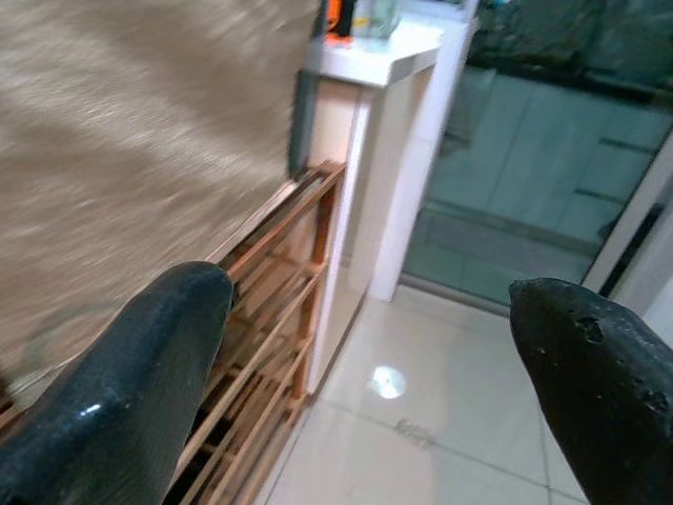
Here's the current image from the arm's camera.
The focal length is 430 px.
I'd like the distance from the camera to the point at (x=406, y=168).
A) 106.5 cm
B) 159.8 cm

A

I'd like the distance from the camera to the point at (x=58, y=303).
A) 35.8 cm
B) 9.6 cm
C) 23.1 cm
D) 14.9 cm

C

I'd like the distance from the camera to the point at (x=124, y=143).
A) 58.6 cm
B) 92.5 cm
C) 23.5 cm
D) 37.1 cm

C

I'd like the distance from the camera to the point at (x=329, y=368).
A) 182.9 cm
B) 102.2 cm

B

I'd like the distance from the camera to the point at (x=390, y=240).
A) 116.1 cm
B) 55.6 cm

A

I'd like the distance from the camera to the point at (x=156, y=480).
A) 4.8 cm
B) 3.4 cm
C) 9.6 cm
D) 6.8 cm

D

